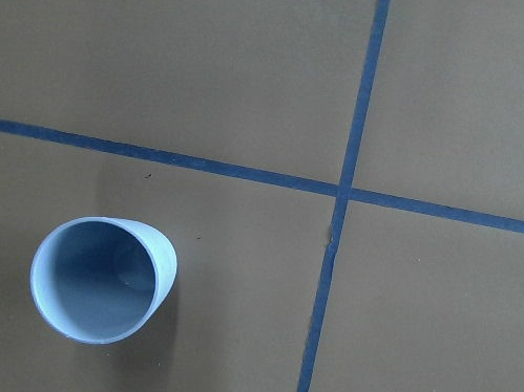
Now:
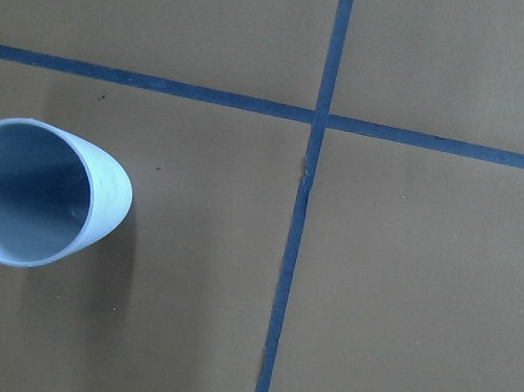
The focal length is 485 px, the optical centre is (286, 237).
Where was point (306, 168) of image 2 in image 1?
[331, 236]
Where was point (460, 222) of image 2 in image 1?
[470, 282]
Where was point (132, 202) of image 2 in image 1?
[177, 270]
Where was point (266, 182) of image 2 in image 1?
[295, 249]
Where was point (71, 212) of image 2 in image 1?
[125, 281]
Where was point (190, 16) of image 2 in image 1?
[227, 103]
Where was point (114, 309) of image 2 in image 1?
[159, 364]
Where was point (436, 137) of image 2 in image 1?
[447, 207]
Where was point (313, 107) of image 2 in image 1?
[337, 182]
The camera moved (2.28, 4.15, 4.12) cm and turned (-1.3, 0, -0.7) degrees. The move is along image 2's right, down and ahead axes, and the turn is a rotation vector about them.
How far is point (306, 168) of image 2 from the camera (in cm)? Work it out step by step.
In image 1: (331, 236)
Lens distortion: small
Without the rotation = (331, 236) rotated by (1.3, 0, 0.7) degrees = (331, 226)
Disparity in y = 226 − 168 = 58 px
Pixels from centre = 226 − 237 = -11 px
Depth = (focal length × move down − pixels from centre × move ahead) / disparity = (485 × 4.15 − (-11) × 4.12) / 58 = (2012.75 − (-45.32)) / 58 = 2058.07 / 58 = 35.5 cm
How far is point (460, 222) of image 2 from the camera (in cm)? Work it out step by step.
In image 1: (470, 282)
Lens distortion: small
Without the rotation = (470, 282) rotated by (1.3, 0, 0.7) degrees = (469, 273)
Disparity in y = 273 − 222 = 51 px
Pixels from centre = 273 − 237 = 36 px
Depth = (focal length × move down − pixels from centre × move ahead) / disparity = (485 × 4.15 − 36 × 4.12) / 51 = (2012.75 − 148.32) / 51 = 1864.43 / 51 = 36.6 cm
